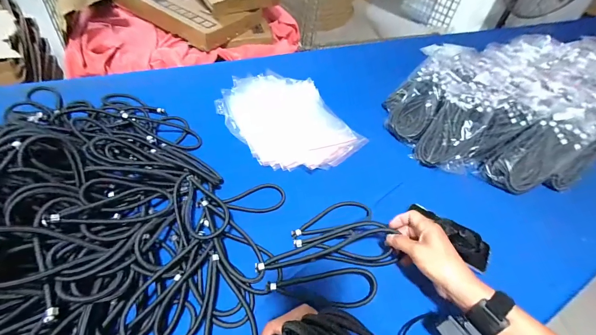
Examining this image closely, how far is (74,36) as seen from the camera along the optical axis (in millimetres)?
1223

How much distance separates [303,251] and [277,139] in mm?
291

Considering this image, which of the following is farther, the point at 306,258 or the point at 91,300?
the point at 306,258

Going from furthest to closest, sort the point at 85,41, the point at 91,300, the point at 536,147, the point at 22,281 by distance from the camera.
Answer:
the point at 85,41, the point at 536,147, the point at 91,300, the point at 22,281

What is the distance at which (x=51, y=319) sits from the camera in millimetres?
331

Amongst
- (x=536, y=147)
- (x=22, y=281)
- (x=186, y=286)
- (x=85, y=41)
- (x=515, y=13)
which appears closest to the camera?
(x=22, y=281)

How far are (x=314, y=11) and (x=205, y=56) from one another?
0.65 meters

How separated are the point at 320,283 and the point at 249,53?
1265 mm

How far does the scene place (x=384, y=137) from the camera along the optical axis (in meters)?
0.76

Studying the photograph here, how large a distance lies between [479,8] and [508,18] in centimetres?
23.7

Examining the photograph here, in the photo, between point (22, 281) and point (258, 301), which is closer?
point (22, 281)

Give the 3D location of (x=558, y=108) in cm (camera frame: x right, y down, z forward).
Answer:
(54.8, -12.3, 59.4)

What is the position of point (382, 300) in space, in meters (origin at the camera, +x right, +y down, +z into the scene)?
(0.139, 0.218, 0.463)

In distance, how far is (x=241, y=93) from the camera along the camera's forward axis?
28.94 inches

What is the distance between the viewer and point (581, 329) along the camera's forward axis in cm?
177.6

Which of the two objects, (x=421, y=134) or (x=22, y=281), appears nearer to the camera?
(x=22, y=281)

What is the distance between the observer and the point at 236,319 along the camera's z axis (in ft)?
1.35

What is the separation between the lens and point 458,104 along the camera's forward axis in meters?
0.64

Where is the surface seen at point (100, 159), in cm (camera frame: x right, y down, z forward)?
(-35.0, -1.3, 49.9)

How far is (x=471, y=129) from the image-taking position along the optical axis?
0.63 metres

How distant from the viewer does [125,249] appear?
42.6cm

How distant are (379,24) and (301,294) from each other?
2.69 m

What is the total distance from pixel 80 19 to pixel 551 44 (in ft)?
6.00
